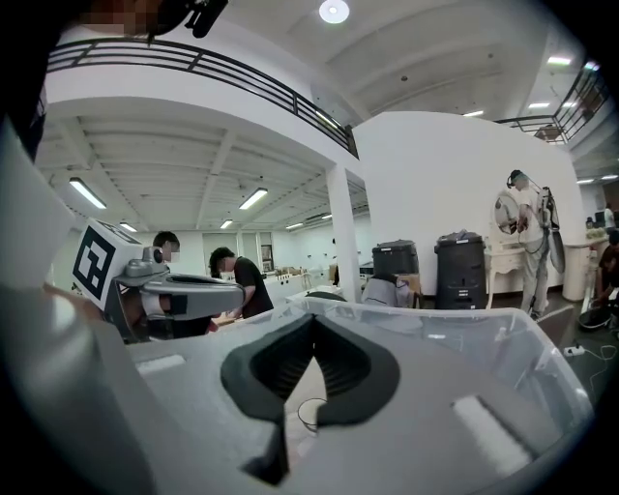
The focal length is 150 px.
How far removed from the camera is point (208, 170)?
1.949 metres

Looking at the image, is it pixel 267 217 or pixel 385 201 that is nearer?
pixel 385 201

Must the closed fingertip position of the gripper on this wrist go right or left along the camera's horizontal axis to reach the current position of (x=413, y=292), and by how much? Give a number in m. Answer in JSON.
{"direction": "right", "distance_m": 0.894}

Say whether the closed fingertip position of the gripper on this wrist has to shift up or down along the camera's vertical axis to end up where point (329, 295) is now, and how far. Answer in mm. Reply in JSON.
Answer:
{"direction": "down", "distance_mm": 482}

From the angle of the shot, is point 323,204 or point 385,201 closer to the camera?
point 385,201

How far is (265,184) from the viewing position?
9.394 ft

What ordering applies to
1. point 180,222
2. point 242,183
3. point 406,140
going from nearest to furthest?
point 406,140, point 242,183, point 180,222

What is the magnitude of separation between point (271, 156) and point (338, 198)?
120.2 centimetres

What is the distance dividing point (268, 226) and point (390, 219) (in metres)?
4.183

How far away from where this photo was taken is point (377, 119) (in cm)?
232.2

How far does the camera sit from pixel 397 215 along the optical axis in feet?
7.382

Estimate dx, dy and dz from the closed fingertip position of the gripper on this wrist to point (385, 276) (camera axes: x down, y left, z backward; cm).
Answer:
(27.6, -73.5, -127.6)

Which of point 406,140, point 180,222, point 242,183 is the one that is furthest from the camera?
point 180,222

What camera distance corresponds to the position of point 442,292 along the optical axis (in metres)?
1.328

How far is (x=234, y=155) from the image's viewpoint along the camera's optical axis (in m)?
1.763

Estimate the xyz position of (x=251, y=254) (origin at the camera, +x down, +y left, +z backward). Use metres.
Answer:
(0.415, 2.321, -5.245)

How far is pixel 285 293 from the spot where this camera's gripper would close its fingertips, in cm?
454.3

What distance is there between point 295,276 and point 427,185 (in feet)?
13.706

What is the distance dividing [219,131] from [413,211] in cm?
292.8

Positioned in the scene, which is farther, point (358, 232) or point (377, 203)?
point (358, 232)

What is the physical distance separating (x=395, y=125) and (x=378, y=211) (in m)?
1.740

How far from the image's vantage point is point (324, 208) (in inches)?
197.38

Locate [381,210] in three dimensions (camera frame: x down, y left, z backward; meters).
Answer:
(-0.600, -1.214, -2.450)

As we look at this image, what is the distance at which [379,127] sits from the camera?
2315 mm

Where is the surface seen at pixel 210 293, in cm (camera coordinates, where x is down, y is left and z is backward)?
(4.9, 10.2, -12.3)

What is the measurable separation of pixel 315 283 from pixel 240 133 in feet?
16.826

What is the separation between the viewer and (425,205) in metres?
1.945
